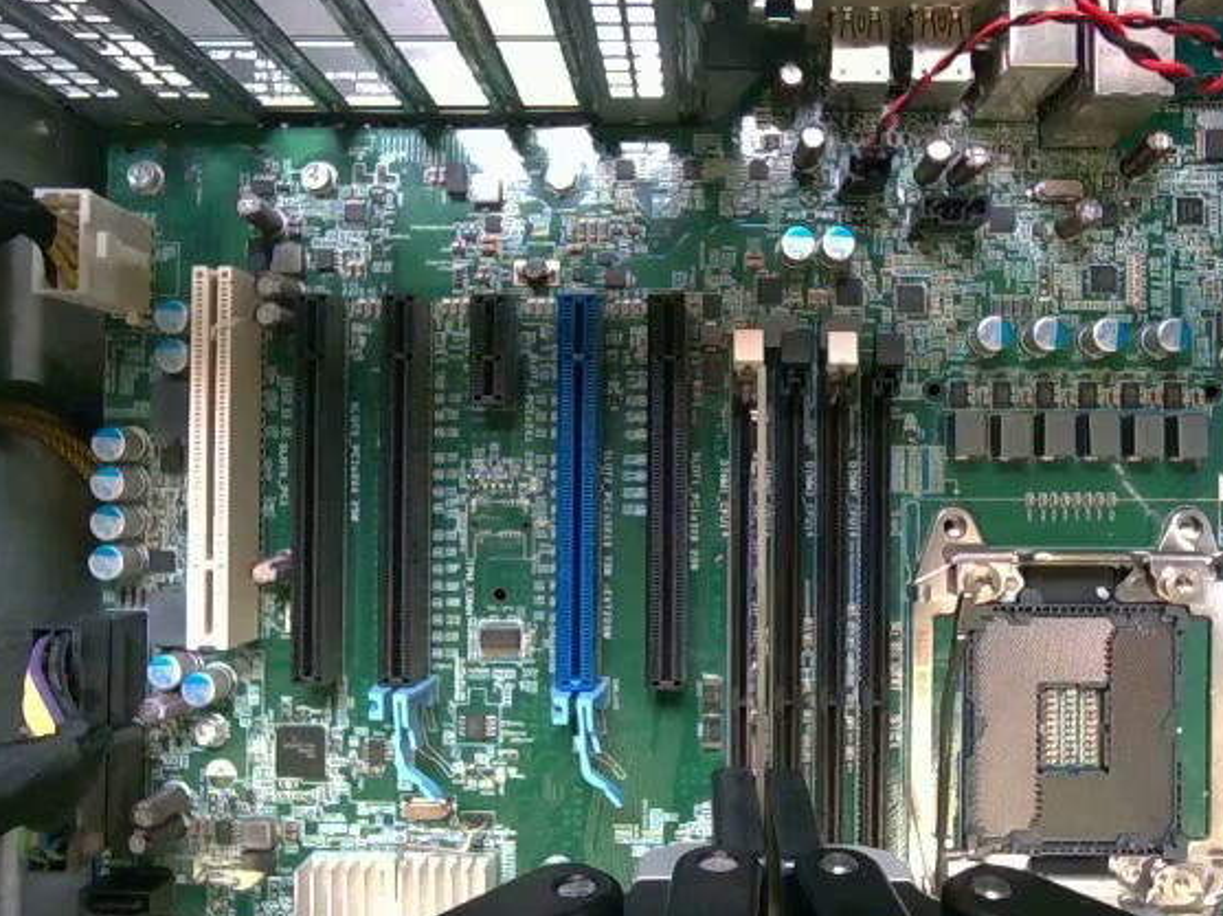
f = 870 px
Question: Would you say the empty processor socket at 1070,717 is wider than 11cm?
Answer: no

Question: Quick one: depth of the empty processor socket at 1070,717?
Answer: 20.3cm

